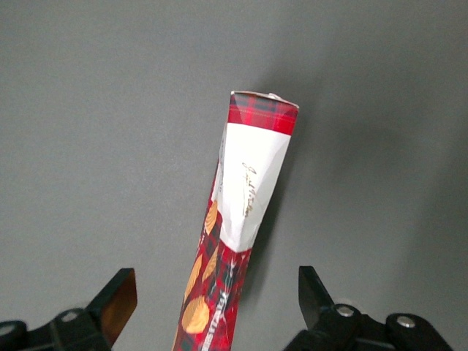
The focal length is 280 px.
1. Figure out the distance from the fingertips to the box near column 246, row 183. Use centimeters. Round it.
approximately 5 cm
